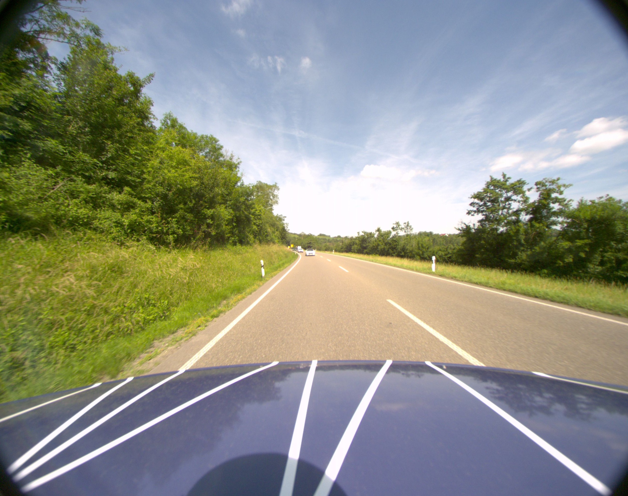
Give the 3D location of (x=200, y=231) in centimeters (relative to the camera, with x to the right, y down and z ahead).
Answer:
(-681, -110, 1309)

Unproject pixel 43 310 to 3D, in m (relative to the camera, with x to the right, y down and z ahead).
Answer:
(-5.11, 1.12, 4.15)

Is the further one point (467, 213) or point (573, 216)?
point (467, 213)

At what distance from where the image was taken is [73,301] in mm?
4344

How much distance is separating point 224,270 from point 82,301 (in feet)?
25.4

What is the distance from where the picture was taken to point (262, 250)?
23640mm

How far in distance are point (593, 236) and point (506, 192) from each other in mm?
9165

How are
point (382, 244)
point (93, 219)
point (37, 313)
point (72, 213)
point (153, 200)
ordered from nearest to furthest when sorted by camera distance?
point (37, 313) < point (72, 213) < point (93, 219) < point (153, 200) < point (382, 244)

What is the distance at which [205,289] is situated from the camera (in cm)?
867

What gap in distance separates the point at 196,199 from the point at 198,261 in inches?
147

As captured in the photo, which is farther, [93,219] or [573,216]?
[573,216]

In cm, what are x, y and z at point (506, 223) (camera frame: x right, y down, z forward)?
(2230, -310, 2571)

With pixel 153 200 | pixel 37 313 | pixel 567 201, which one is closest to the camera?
pixel 37 313

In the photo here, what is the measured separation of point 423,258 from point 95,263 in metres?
45.4

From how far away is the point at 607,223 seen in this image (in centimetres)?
1786

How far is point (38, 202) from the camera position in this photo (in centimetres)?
634

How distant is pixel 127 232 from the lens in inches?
334

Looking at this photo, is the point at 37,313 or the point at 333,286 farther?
the point at 333,286

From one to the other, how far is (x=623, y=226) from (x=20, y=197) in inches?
1390

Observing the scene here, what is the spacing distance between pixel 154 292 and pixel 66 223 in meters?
3.40

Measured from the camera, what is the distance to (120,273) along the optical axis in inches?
252

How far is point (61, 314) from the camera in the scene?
13.7 feet

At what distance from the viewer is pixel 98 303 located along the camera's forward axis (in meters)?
5.00
